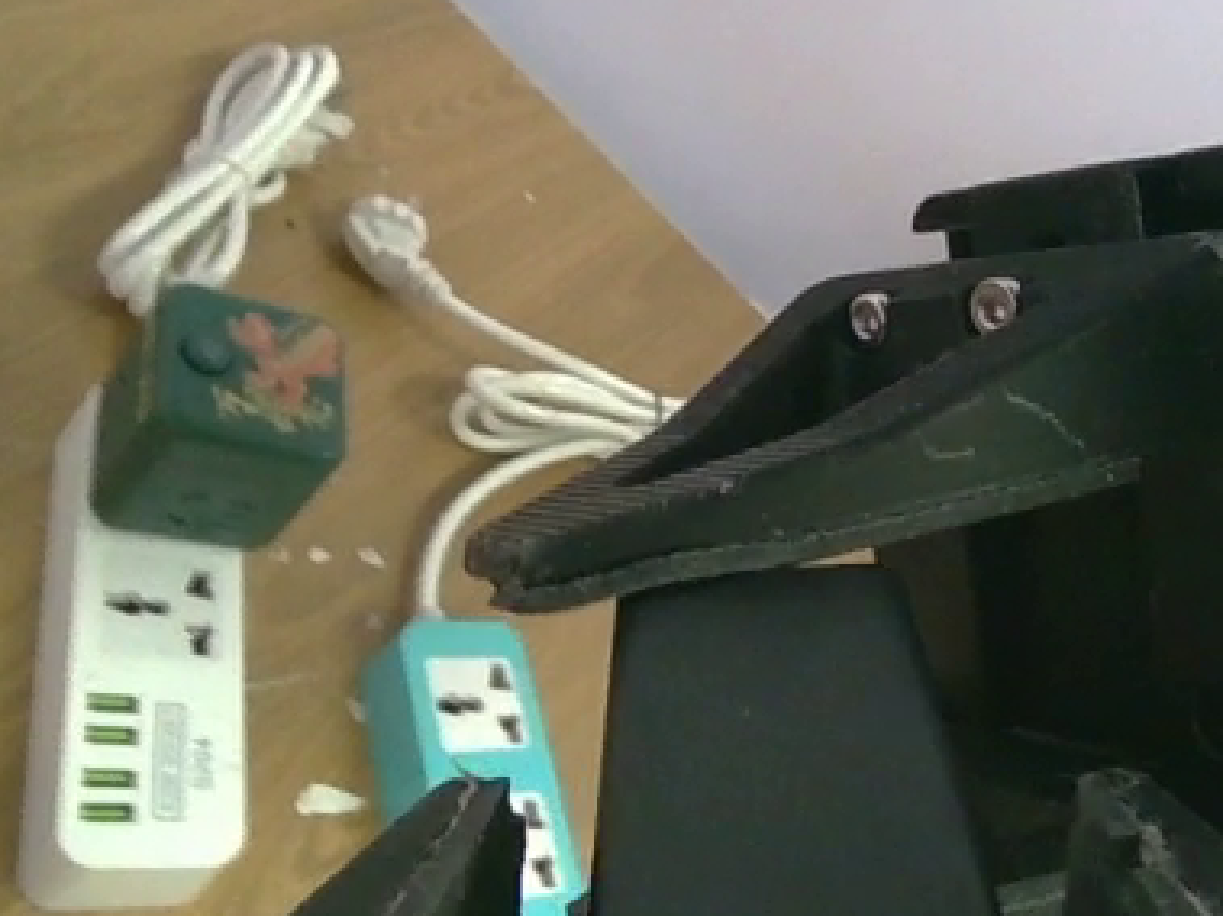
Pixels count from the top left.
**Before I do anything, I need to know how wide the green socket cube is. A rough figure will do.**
That'd be about 70 mm.

